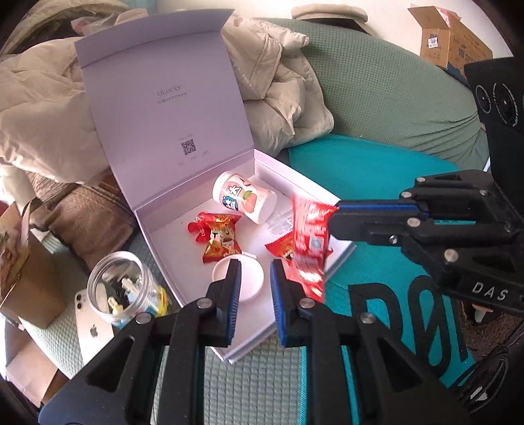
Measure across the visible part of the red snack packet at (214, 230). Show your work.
Real span ≈ 6.2 cm
Endpoints: (214, 213), (214, 260)
Apparent span = 260 - 213 = 47 px
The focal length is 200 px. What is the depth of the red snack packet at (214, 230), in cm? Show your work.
Distance from the camera = focal length * real span / apparent span = 200 * 6.2 / 47 = 26.4 cm
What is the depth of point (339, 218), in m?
0.10
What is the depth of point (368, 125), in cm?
49.9
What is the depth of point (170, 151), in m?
0.25
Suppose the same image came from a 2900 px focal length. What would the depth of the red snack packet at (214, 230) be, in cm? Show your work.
Distance from the camera = focal length * real span / apparent span = 2900 * 6.2 / 47 = 382.6 cm
